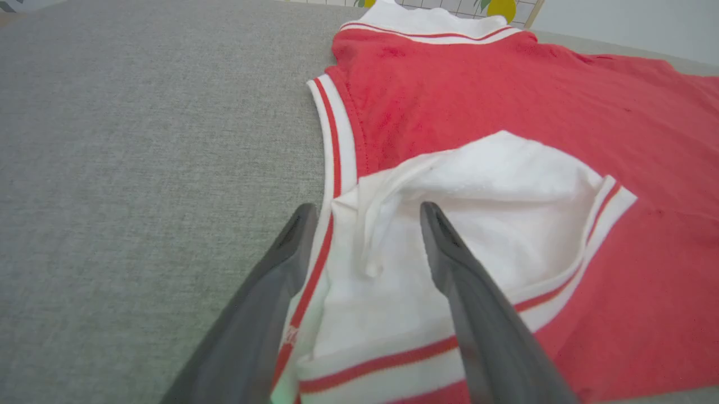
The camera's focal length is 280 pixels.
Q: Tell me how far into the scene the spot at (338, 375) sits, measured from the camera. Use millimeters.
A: It's 92mm away.
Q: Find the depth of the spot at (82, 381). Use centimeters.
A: The depth is 8.6cm.
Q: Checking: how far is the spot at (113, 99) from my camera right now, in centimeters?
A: Maybe 15.6cm.
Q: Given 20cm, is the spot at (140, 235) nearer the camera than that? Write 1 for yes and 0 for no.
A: 1
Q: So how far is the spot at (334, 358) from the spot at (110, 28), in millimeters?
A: Roughly 288mm in a straight line.
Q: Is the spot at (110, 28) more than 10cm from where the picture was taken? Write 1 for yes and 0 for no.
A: 1
